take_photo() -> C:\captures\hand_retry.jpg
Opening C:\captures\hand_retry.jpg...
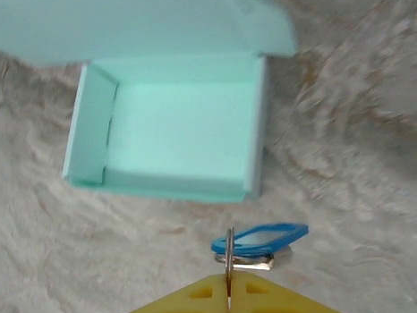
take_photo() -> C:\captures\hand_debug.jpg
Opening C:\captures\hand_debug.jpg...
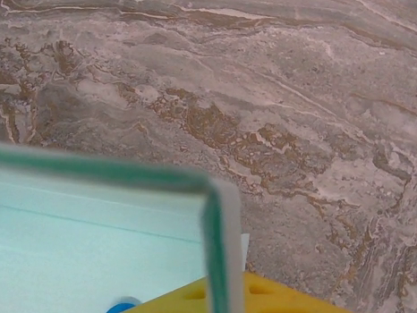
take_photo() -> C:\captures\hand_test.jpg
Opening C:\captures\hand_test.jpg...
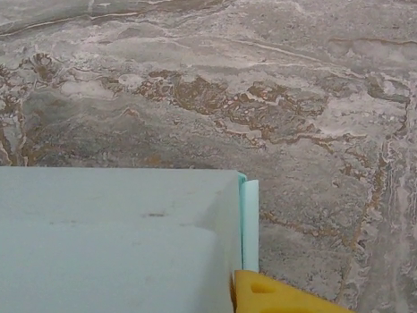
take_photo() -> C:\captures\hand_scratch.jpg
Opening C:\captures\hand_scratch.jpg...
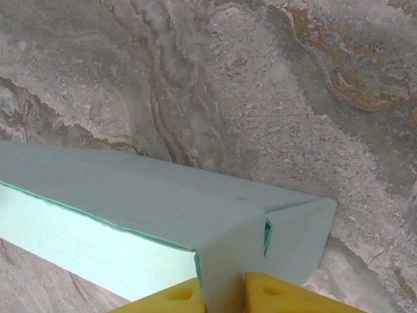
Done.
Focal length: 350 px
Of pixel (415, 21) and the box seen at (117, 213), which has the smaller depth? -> That would be the box seen at (117, 213).
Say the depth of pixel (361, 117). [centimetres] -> Looks like 18.7 cm.
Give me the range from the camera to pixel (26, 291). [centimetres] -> The camera is 31.3 cm from pixel (26, 291).
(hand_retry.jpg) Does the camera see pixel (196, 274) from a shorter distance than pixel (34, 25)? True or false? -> false
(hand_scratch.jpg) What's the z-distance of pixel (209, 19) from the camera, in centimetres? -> Somewhere near 24.0 cm.
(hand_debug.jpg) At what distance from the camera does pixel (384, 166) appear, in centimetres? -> About 21.5 cm.
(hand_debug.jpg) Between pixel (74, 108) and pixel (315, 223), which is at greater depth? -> Pixel (74, 108), by depth.
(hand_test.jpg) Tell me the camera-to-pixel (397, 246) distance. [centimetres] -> Close to 16.7 cm.
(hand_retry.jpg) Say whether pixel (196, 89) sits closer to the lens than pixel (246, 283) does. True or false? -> false
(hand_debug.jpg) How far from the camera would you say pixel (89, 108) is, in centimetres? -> 23.6 cm from the camera.
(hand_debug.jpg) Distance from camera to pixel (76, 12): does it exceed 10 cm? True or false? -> true
